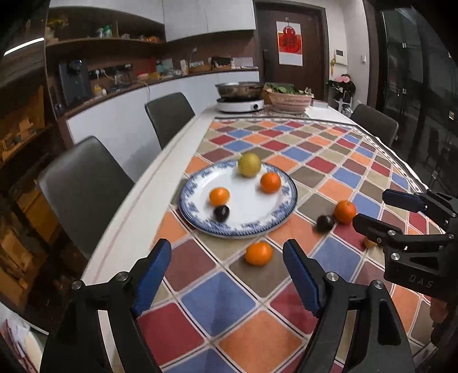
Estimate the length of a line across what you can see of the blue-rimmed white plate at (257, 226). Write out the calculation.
Actual span ≈ 21.3 cm
Opposite edges: (179, 190), (295, 208)
Apparent span = sqrt((295 - 179)^2 + (208 - 190)^2) = 117 px
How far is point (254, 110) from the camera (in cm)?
76.1
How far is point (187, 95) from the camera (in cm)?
175.5
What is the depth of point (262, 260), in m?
0.205
